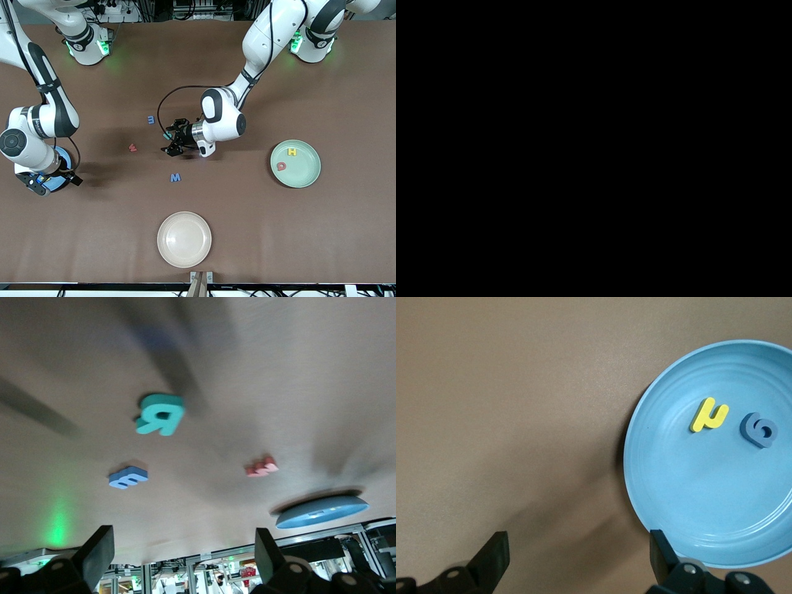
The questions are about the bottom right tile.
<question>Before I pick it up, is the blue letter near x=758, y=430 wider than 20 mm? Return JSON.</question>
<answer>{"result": true}</answer>
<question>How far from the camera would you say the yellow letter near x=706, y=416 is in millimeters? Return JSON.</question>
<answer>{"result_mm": 211}</answer>
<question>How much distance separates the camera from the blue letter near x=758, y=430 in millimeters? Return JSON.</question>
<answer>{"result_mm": 215}</answer>
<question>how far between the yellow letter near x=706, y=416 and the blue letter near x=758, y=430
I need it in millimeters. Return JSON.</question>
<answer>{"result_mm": 51}</answer>
